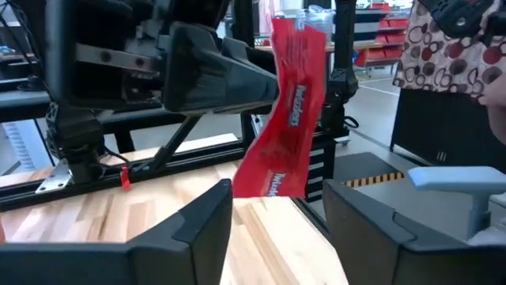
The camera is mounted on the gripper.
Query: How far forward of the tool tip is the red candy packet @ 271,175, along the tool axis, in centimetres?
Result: 5.7
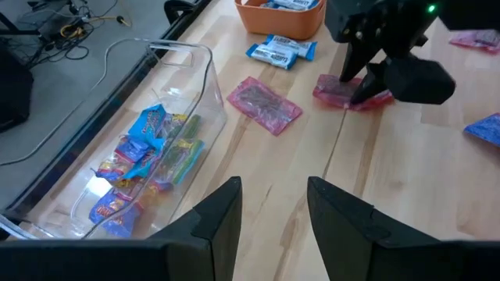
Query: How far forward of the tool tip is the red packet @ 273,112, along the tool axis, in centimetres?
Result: 25.8
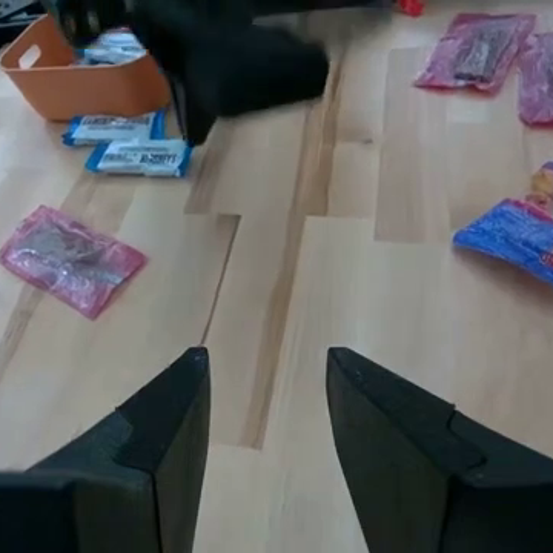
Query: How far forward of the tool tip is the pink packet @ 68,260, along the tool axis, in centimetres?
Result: 23.3
